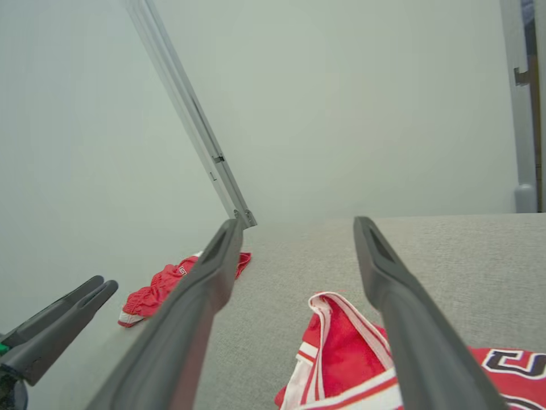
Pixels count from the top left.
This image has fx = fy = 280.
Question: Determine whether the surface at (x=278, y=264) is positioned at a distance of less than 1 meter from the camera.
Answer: Yep.

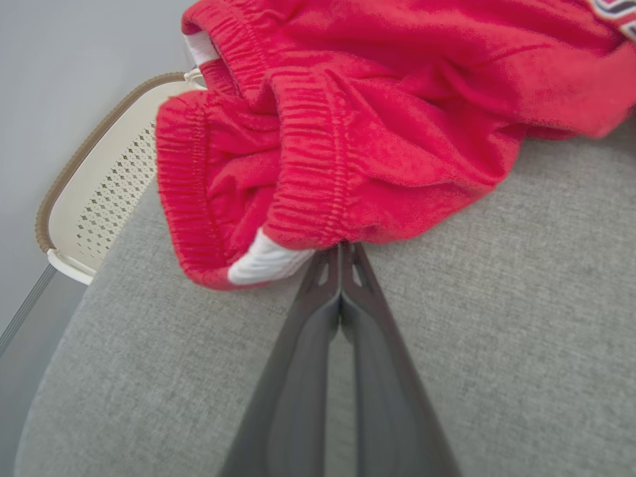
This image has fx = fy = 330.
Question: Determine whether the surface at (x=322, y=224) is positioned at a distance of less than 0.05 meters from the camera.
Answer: Nope.

